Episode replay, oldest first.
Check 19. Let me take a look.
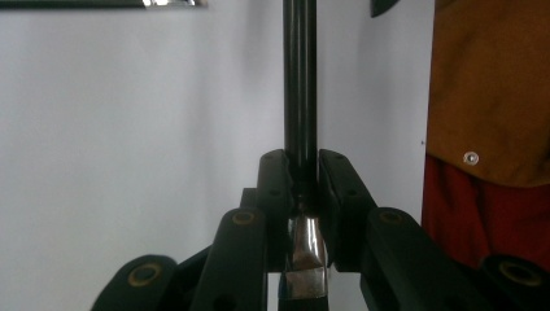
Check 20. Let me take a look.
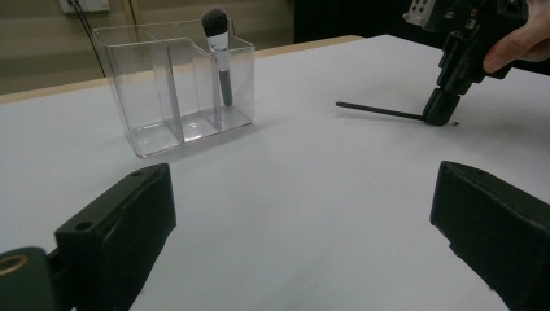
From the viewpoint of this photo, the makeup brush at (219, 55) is 25.0 cm away.
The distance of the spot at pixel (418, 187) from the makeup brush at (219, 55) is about 21.0 cm.
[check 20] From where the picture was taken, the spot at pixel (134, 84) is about 22.2 cm away.
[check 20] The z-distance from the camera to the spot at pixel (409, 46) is 61.6 cm.
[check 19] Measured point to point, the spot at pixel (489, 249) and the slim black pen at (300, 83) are 24.3 cm apart.
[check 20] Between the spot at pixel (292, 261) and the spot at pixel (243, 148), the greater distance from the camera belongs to the spot at pixel (243, 148).
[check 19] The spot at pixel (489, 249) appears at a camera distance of 22.9 cm.
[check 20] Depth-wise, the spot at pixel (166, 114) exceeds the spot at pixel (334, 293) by 8.4 cm.
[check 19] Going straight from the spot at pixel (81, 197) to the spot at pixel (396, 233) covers 16.6 cm.
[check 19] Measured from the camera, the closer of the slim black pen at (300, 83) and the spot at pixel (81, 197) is the slim black pen at (300, 83).
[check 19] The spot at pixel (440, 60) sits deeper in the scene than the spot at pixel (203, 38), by 7.0 cm.
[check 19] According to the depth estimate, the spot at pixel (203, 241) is 16.1 cm from the camera.
